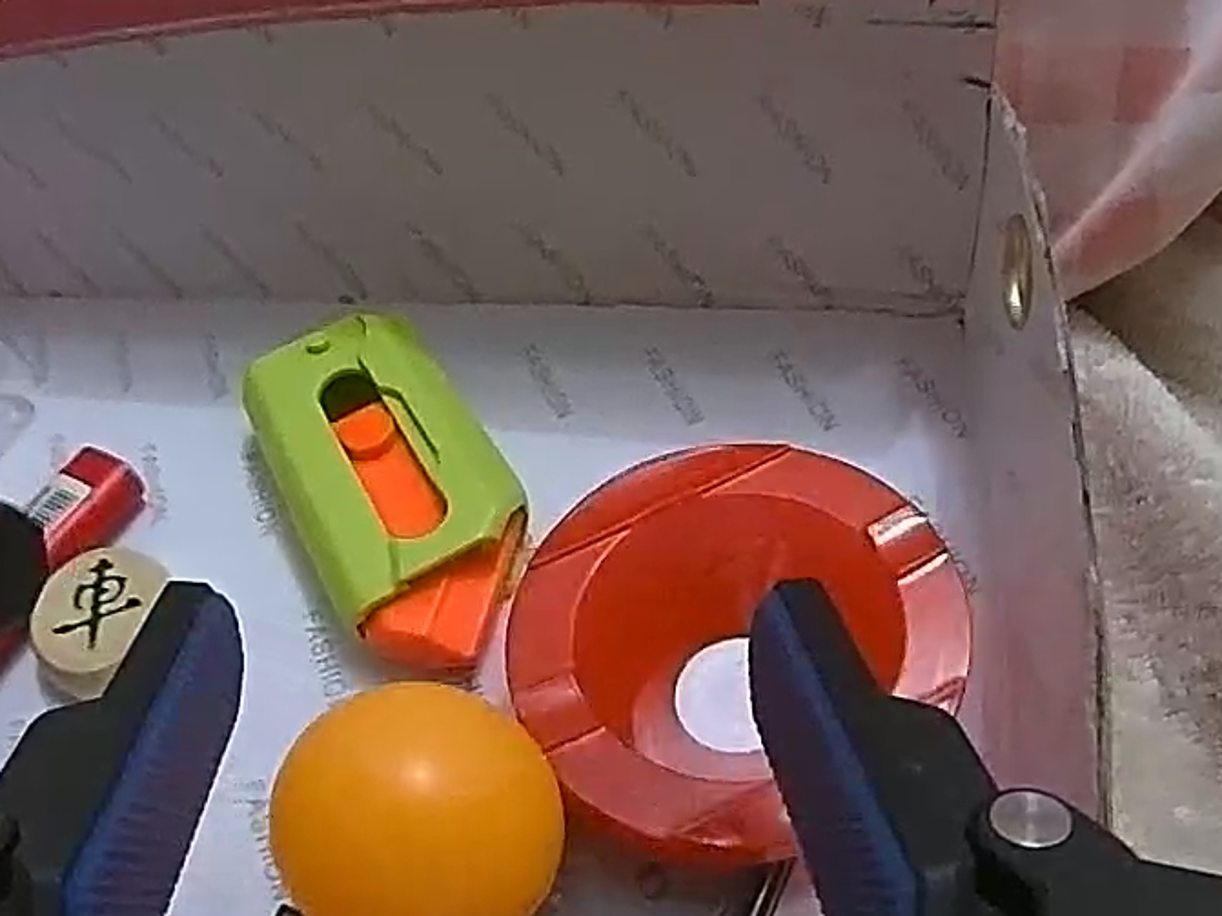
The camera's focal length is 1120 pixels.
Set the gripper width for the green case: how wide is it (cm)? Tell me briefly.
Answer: 3.8cm or so.
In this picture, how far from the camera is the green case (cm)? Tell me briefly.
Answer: Approximately 18.6cm.
